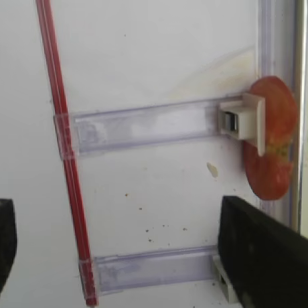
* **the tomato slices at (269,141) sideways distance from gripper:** 10.5 centimeters right
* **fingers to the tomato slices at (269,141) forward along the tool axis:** 10.8 centimeters
